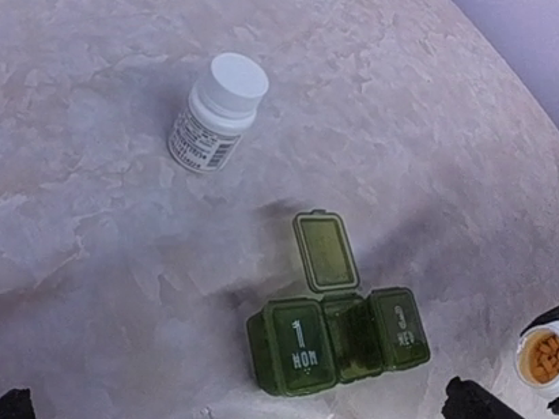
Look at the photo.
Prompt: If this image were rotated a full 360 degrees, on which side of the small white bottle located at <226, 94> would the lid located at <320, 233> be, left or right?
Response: right

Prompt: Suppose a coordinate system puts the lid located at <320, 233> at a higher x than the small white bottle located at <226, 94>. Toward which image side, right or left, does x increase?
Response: right

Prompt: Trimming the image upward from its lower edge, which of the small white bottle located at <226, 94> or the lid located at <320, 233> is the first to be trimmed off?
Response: the lid

